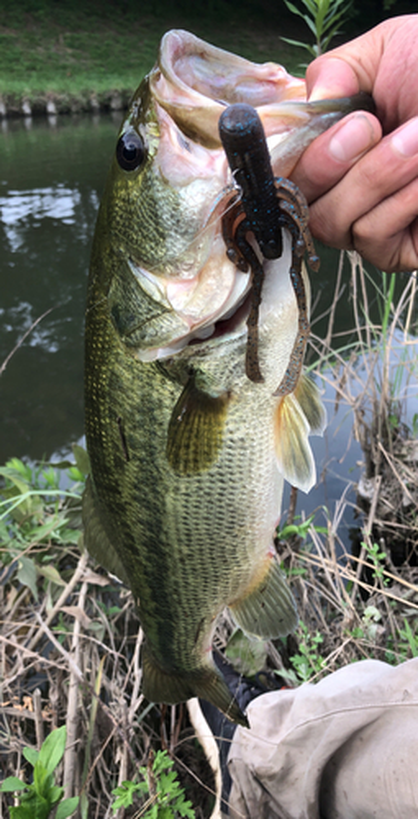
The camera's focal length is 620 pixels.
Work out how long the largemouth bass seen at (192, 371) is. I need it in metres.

0.30

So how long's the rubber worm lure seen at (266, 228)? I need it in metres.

0.10

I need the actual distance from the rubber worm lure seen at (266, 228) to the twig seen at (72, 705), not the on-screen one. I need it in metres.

0.33

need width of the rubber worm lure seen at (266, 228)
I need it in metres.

0.03

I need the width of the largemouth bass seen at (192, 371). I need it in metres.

0.10

